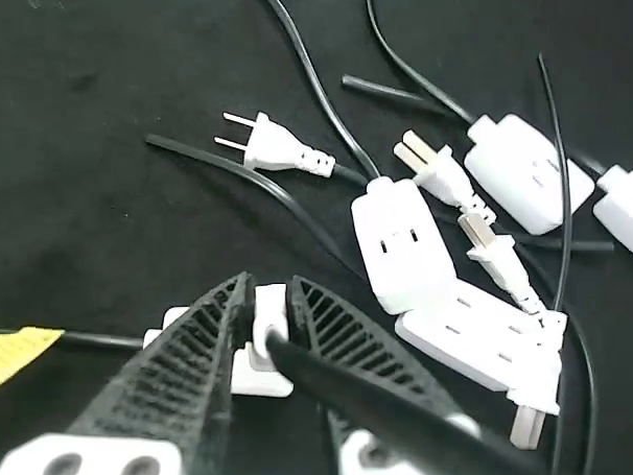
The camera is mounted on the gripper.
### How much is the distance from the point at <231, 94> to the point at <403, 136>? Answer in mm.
That's roughly 83 millimeters.

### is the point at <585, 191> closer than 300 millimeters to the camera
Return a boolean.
True

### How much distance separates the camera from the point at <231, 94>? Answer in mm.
Roughly 223 millimeters from the viewpoint.

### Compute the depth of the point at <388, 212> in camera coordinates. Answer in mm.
Maybe 190 millimeters.

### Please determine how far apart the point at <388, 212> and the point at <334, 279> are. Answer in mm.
They're about 37 millimeters apart.

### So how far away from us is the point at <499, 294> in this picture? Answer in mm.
That's 208 millimeters.

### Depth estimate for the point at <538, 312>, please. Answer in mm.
The point at <538, 312> sits about 201 millimeters away.

